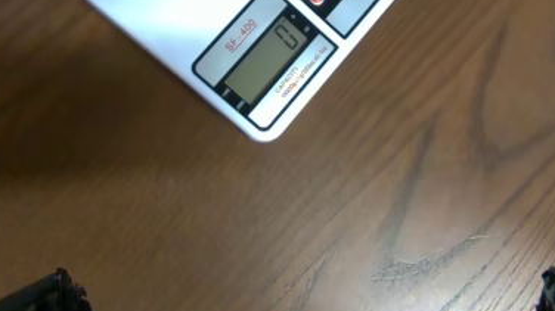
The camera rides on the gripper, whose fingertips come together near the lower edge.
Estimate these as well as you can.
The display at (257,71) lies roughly 0.193 m from the fingertips.
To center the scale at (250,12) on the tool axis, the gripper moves 0.036 m left and 0.017 m up.
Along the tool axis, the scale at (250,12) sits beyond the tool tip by 0.204 m.
